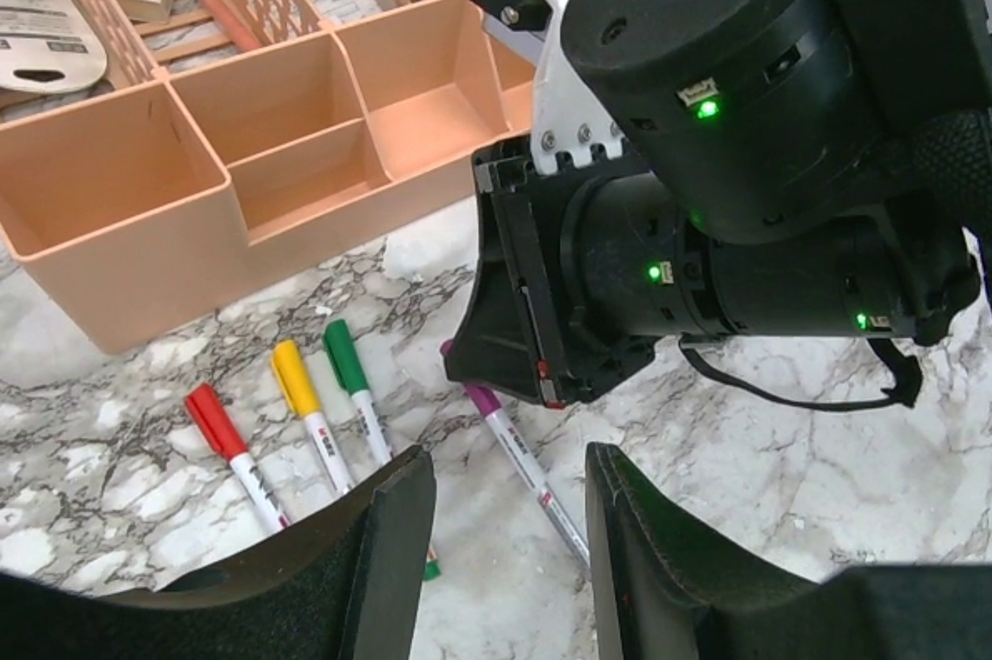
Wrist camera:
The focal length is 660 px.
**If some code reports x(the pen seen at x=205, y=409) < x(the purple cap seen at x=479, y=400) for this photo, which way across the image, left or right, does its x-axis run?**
right

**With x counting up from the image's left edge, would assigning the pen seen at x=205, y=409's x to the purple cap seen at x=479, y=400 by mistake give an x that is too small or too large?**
too small

